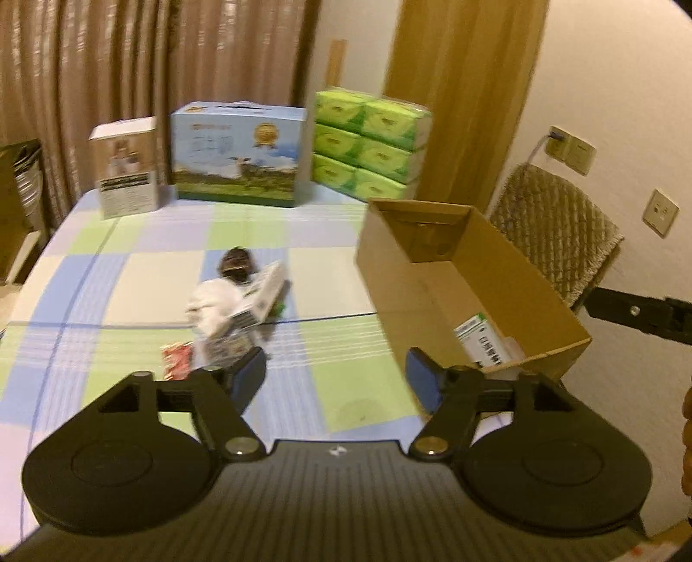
At what distance from the camera does pixel <173, 262> appear? No need to be exact.
49 cm
At what distance from the camera does pixel <186, 193> appear? No need to be exact.
64 cm
At what distance from the camera does pixel <341, 294> appear? No need to be exact.
51 cm
At what distance from the camera does pixel <300, 54> appear? No need to be exact.
122 cm
At what distance from the camera does pixel <410, 93> appear? No need to be exact.
71 cm
At what distance from the camera does pixel <521, 248> appear? No need to be exact.
84 cm
If I'm looking through this camera, how far away is pixel <216, 413>? No need to be exact.
7 cm
If you stretched a string from pixel <216, 413> straight to pixel <186, 193>, how long would it be? No need to be exact.
67 cm
